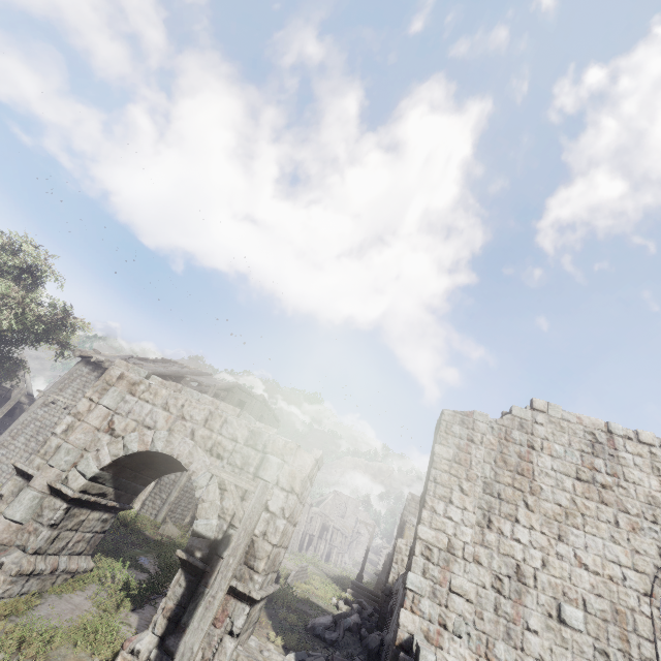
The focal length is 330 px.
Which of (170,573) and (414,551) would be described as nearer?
(414,551)

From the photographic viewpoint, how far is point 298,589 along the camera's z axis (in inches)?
659

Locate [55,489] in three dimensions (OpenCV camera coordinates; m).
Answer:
(-7.43, 4.28, 8.92)

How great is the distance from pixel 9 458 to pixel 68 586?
37.6 feet

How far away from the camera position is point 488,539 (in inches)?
331

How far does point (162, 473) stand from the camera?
37.9ft

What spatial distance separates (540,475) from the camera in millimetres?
9133

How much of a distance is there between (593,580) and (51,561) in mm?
13743

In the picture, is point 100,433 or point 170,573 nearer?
point 100,433

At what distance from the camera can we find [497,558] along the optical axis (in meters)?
8.18

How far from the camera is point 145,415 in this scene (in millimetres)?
10219

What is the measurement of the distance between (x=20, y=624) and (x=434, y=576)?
9.31m

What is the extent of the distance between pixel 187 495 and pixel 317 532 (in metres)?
24.7

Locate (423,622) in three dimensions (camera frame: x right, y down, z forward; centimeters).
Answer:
(209, 654, 741)

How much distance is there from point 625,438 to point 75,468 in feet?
51.3

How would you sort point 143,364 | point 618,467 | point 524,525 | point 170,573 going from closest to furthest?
point 524,525, point 618,467, point 170,573, point 143,364

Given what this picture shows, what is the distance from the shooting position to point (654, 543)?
8.08 meters

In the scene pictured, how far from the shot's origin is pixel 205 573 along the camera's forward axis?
7.86m

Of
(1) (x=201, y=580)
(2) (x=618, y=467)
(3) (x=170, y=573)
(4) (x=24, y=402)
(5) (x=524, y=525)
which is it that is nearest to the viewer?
(1) (x=201, y=580)

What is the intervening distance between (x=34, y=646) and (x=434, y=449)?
9.92 meters

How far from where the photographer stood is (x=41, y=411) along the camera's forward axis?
1825cm

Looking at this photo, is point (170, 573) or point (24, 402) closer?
point (170, 573)

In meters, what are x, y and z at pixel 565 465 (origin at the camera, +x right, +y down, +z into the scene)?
(6.57, 3.77, 9.23)
